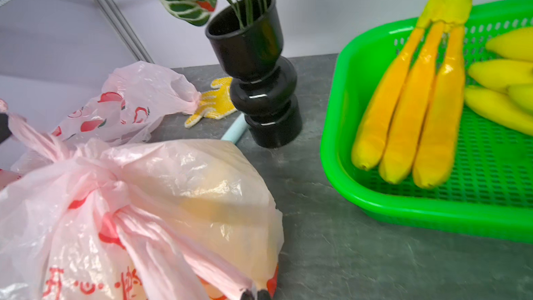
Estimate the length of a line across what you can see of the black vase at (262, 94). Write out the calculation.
Physical size ≈ 17.4 cm
Edge pixels: (243, 28), (277, 147)
Apparent size = √((277 − 243)² + (147 − 28)²) = 124 px
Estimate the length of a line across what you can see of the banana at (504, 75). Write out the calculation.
Physical size ≈ 3.5 cm
Edge pixels: (502, 59), (507, 90)
Apparent size = √((507 − 502)² + (90 − 59)²) = 31 px
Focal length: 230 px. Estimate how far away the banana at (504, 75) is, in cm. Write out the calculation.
Distance = focal length × physical size ÷ apparent size = 230 × 3.5 ÷ 31 = 26.0 cm
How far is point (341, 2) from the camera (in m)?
0.430
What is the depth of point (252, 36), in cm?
25.5
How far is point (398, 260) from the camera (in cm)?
24.1
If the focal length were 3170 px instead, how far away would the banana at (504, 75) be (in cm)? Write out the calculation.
Distance = focal length × physical size ÷ apparent size = 3170 × 3.5 ÷ 31 = 357.9 cm
